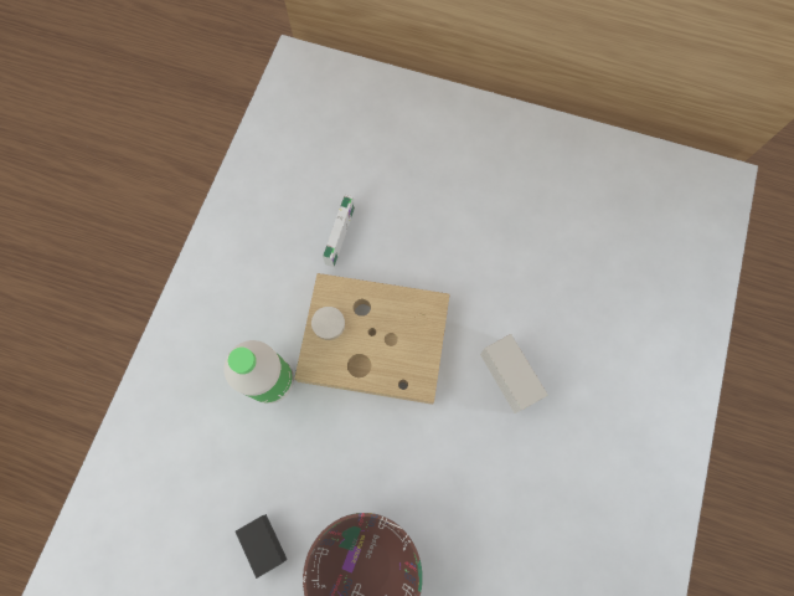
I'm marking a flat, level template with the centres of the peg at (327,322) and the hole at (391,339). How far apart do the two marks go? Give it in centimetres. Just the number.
9.0
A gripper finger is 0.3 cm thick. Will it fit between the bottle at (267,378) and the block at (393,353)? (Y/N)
Y
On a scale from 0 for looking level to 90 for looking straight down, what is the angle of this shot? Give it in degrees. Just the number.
74
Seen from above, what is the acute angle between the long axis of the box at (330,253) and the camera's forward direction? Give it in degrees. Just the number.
17
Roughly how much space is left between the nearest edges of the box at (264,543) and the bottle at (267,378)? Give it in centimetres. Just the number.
14.6
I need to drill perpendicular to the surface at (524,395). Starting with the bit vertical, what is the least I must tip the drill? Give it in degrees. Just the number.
1
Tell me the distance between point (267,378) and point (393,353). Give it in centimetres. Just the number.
18.5
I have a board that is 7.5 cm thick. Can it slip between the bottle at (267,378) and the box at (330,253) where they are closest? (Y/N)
Y
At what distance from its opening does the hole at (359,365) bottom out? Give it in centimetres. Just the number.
2.2
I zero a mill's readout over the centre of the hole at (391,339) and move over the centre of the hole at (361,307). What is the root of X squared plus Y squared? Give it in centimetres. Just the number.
6.2
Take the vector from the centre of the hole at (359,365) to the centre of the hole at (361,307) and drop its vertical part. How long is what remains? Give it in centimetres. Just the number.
8.4
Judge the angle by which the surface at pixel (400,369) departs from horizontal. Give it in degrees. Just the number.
0
